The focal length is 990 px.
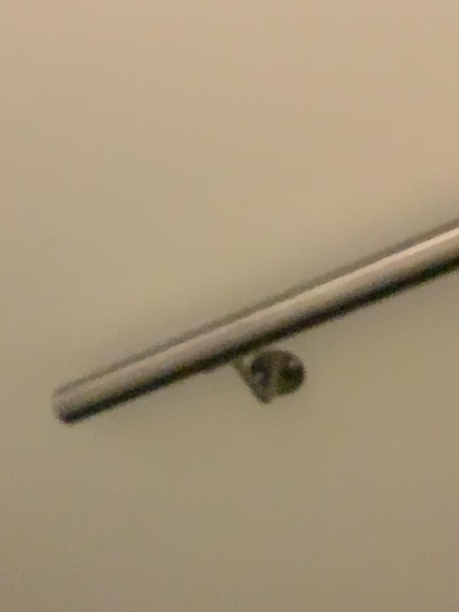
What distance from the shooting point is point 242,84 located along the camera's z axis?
91 centimetres

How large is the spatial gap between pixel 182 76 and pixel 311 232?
0.20 metres

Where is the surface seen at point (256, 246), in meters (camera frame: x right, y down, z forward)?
(0.03, -0.06, 1.00)

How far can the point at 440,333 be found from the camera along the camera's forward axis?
3.32 ft

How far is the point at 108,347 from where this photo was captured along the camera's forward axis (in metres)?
1.09

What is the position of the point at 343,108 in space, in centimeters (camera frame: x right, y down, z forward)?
(10, -18, 91)

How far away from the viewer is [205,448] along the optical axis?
45.0 inches

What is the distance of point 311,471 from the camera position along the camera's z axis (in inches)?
44.6

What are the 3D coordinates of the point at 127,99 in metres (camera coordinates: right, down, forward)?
(-0.10, -0.19, 0.94)

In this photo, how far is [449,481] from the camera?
111 centimetres

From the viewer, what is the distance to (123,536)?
1.23m

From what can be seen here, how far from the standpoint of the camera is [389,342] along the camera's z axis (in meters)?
1.03

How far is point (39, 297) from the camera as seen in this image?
1075 mm
